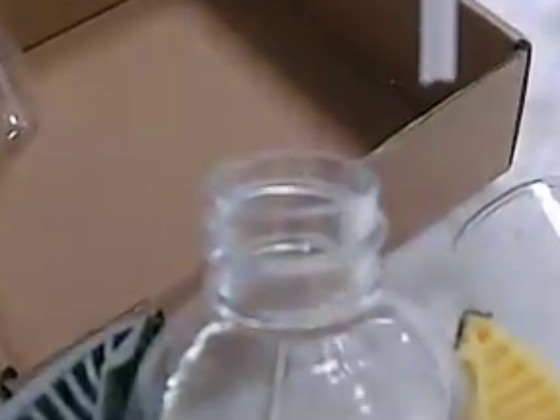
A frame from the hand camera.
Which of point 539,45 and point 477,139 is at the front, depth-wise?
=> point 477,139
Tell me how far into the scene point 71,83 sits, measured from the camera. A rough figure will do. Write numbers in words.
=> thirty-one centimetres
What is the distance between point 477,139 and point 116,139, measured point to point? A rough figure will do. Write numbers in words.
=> twelve centimetres
